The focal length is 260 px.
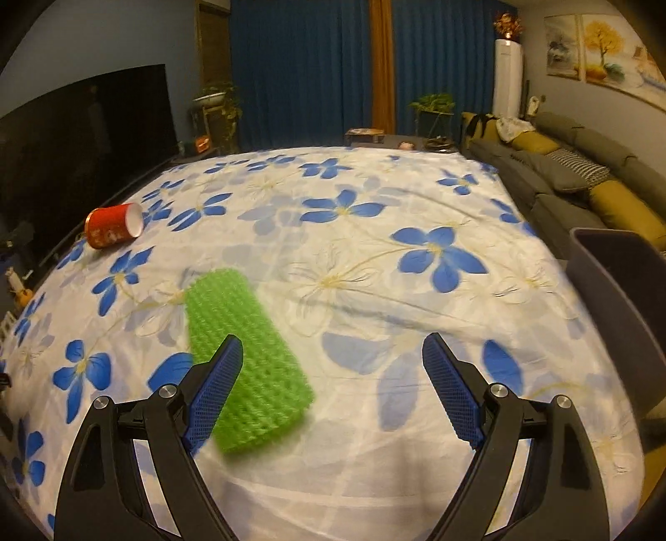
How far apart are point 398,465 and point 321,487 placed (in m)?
0.042

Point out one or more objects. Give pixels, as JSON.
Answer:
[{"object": "green foam net sleeve", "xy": [262, 368]}, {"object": "grey bin", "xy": [616, 283]}]

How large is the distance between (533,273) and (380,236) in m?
0.175

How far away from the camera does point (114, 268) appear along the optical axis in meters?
0.248

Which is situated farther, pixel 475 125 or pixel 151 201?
pixel 475 125

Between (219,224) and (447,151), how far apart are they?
0.808 metres

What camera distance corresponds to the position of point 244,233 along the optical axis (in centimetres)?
28.2

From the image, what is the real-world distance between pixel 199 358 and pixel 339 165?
0.412 meters

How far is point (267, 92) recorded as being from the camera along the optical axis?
2575 mm

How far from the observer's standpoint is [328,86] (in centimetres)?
249.1

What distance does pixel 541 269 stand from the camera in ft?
0.697

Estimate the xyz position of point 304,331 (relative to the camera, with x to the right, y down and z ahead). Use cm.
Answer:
(-1.9, 4.2, 17.9)

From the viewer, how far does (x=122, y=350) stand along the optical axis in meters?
0.159

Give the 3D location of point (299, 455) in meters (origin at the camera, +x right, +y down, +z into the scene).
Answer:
(-0.017, 0.099, 0.113)

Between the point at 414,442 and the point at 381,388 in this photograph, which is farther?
the point at 381,388

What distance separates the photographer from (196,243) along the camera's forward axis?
0.274 m

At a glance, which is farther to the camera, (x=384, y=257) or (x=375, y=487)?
(x=384, y=257)

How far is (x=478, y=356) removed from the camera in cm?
15.2
